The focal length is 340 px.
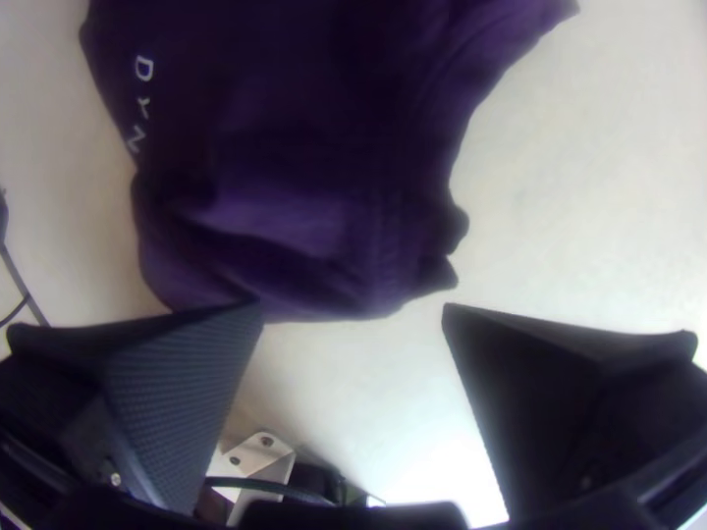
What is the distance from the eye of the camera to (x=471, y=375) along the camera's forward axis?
0.318 ft

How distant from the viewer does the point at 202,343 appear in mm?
76

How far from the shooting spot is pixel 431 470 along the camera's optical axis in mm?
188

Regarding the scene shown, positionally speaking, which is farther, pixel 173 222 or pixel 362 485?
pixel 362 485

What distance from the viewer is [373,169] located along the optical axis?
11.9 centimetres

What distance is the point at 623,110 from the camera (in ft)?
0.408

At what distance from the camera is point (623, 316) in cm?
15.3

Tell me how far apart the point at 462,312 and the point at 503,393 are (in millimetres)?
30

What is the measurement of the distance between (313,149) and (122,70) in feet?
0.367

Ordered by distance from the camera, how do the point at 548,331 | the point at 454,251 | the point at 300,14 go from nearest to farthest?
the point at 548,331 → the point at 300,14 → the point at 454,251

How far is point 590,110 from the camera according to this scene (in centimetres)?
12.7

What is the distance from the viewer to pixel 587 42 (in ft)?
0.383

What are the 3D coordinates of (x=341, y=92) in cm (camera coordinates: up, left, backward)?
(6.7, 0.5, -12.0)

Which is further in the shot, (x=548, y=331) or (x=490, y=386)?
(x=490, y=386)

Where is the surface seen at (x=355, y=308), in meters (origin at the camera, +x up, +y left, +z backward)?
(-0.018, -0.001, -0.136)

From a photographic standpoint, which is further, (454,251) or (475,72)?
(454,251)

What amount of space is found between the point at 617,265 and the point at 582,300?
0.029m

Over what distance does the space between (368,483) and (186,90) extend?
0.823ft

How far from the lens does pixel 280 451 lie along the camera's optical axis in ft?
0.614

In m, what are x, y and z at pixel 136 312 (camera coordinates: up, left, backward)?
(-0.033, 0.133, -0.176)

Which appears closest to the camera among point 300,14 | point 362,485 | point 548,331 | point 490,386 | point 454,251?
point 548,331

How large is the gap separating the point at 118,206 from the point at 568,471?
0.226 meters

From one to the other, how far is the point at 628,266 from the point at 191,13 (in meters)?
0.263
